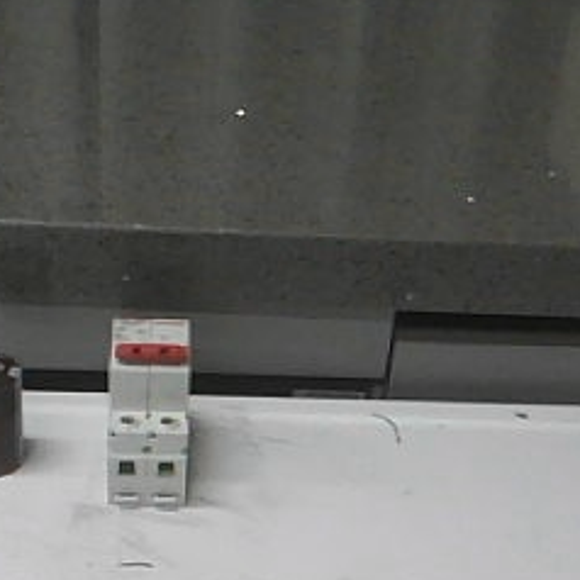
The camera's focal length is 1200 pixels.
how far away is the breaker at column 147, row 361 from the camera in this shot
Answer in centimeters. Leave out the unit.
51.5
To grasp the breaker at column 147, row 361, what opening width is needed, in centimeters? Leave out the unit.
3.3
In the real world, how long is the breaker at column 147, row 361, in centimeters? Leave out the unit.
8.3
